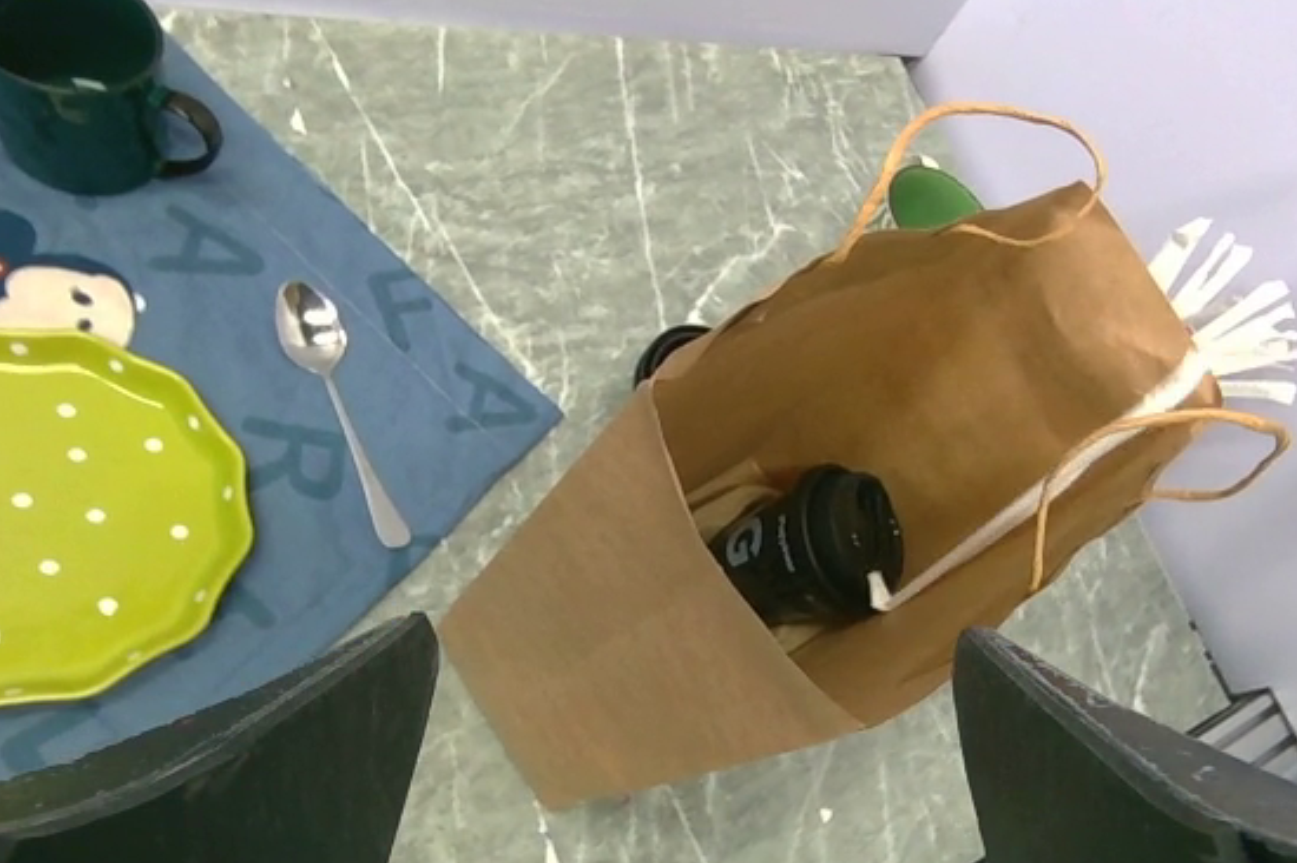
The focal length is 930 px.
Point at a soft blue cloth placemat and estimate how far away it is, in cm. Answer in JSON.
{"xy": [203, 248], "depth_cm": 53.8}
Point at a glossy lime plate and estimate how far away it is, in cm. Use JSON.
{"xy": [114, 531], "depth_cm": 46.0}
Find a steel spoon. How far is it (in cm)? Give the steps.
Location: (314, 338)
Endpoints: (290, 281), (397, 549)
Apparent size = sqrt((397 - 290)^2 + (549 - 281)^2) = 289 px
Physical size: about 17.4 cm
Distance from the camera = focal length * physical size / apparent size = 930 * 17.4 / 289 = 56.0 cm
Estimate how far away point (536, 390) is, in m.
0.607
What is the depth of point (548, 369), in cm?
61.9
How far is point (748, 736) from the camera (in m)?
0.307
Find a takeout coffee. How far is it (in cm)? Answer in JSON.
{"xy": [802, 550], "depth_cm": 51.1}
